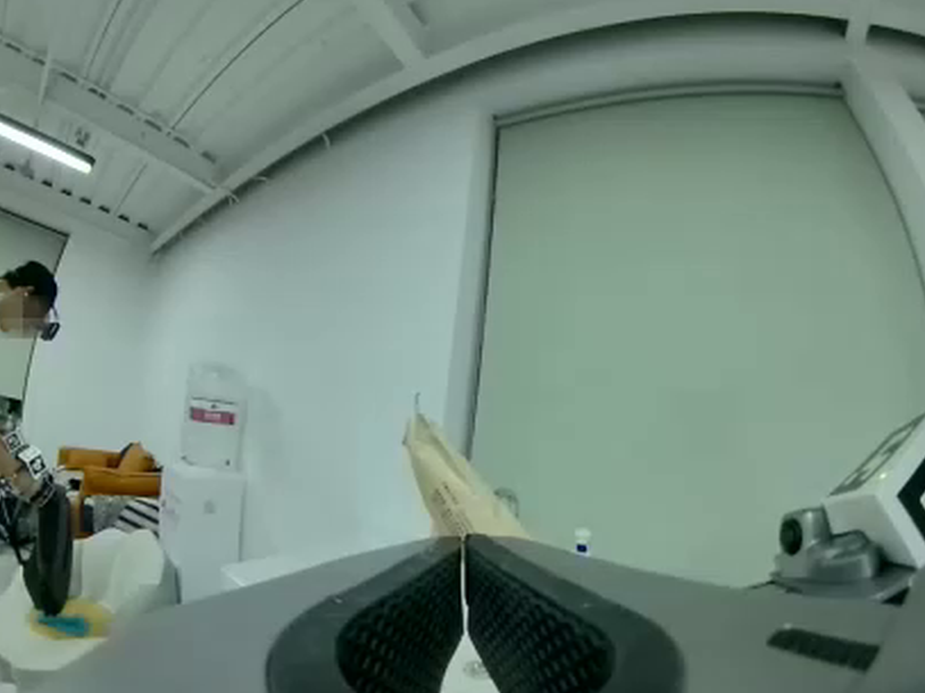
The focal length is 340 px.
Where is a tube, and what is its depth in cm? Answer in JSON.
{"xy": [446, 482], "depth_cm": 16.7}
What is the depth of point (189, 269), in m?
2.393
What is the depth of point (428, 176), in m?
1.277
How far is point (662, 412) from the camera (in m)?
0.883
